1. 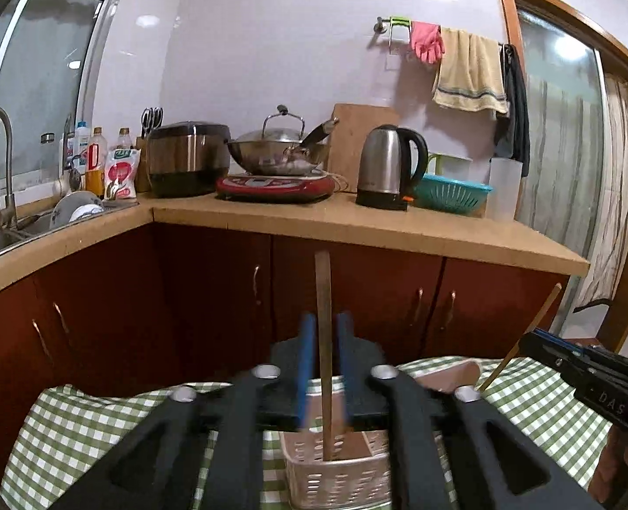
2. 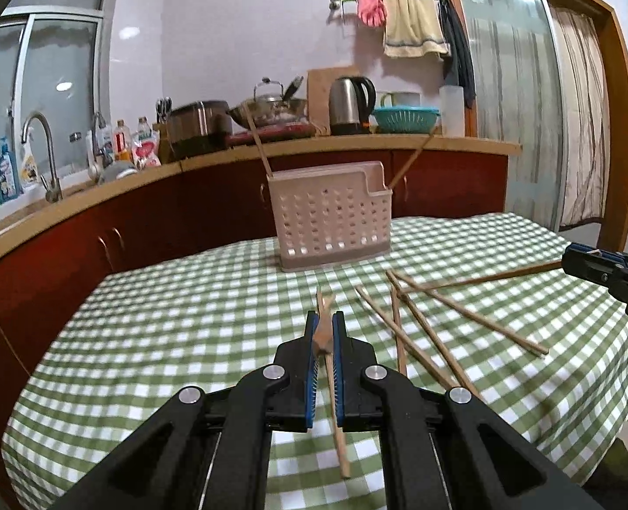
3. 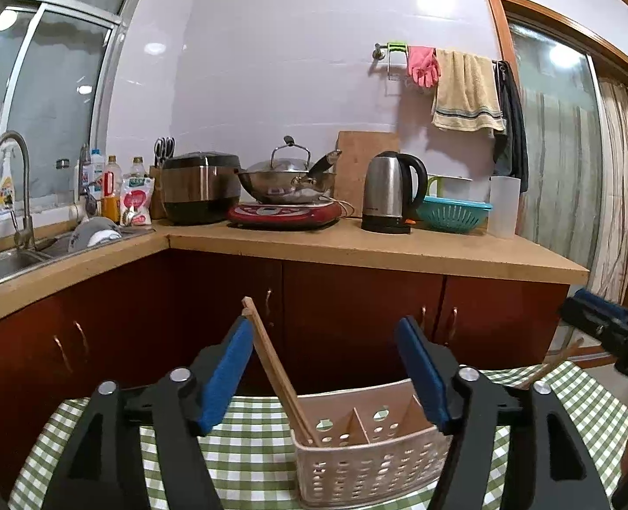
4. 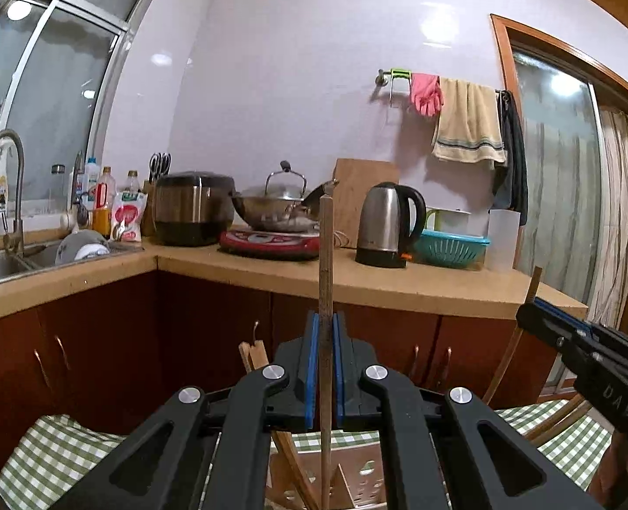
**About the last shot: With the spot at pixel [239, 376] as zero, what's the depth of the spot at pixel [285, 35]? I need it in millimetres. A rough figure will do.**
380 mm.

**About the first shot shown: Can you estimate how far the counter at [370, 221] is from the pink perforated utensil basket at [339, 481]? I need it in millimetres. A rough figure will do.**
474 mm.

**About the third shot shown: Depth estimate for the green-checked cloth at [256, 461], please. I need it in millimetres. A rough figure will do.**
256 mm.

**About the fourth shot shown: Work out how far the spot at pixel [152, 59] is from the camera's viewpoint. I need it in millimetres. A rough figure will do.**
928 mm.

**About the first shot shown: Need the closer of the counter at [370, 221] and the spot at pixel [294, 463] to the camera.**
The spot at pixel [294, 463].

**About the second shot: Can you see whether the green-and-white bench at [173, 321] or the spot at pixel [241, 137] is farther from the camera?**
The spot at pixel [241, 137].

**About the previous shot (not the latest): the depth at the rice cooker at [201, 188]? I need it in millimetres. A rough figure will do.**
780 mm.

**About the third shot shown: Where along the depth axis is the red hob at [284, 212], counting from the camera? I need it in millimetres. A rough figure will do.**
713 mm.

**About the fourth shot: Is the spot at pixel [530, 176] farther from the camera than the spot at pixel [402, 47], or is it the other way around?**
The spot at pixel [530, 176].

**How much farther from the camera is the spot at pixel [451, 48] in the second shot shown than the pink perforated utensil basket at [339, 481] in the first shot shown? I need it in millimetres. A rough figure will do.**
677 mm.

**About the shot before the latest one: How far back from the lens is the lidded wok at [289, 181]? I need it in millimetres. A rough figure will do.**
740 mm.

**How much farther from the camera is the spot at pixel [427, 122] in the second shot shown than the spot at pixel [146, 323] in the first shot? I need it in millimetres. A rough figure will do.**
256 mm.

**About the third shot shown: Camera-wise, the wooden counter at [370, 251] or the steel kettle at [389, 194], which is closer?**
The wooden counter.

